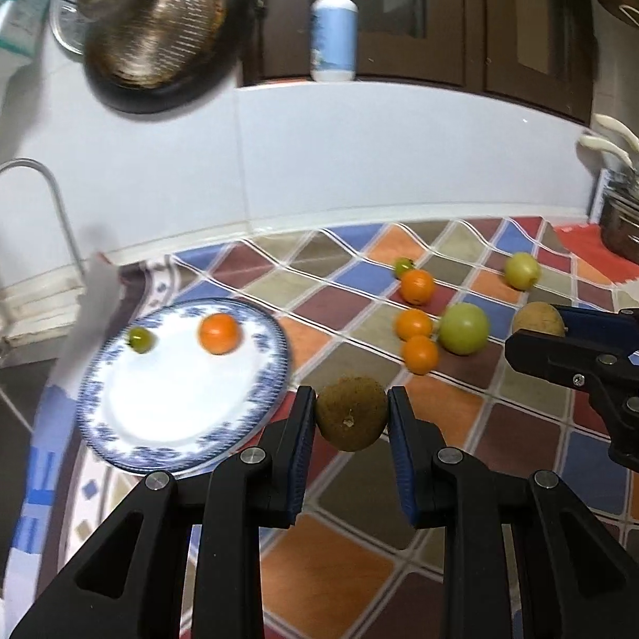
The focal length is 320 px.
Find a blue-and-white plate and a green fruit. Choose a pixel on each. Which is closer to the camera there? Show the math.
Blue-and-white plate: at (172, 408), depth ≈ 22.8 cm
Green fruit: at (463, 325), depth ≈ 26.8 cm
Depths: 22.8 < 26.8
Answer: blue-and-white plate
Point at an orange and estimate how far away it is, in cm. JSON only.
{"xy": [218, 332], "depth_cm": 26.9}
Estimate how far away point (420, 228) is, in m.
0.446
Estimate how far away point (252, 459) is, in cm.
7.3
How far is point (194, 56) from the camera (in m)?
0.232
